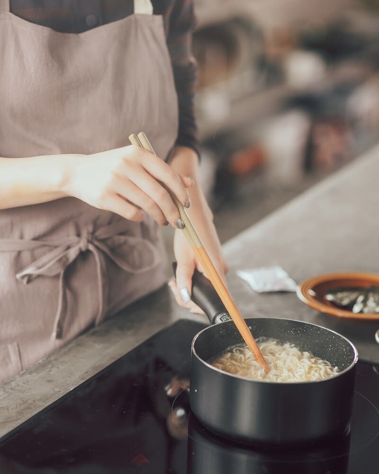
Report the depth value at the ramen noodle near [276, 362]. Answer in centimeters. 82.2 centimeters.
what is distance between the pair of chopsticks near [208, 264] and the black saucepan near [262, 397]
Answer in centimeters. 15.5 centimeters.
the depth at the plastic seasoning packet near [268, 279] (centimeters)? 113.7 centimeters.
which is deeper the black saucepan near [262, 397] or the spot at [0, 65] The spot at [0, 65].
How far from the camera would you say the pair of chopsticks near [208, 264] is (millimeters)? 812 millimeters.
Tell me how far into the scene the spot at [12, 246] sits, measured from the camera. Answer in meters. 0.957 meters.
